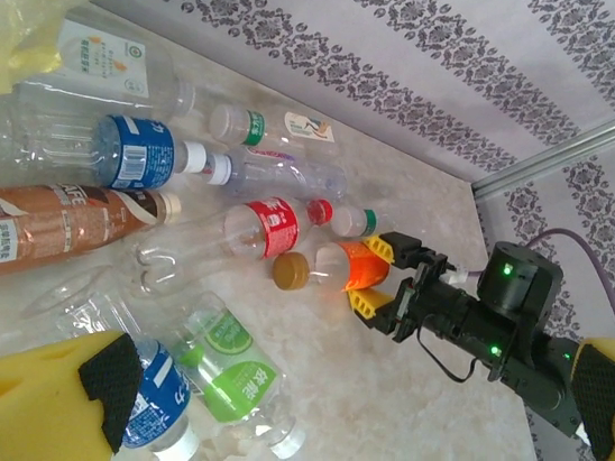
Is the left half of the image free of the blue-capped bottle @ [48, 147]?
no

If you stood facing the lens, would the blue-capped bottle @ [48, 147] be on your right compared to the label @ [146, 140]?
yes

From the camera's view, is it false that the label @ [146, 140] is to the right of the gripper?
yes

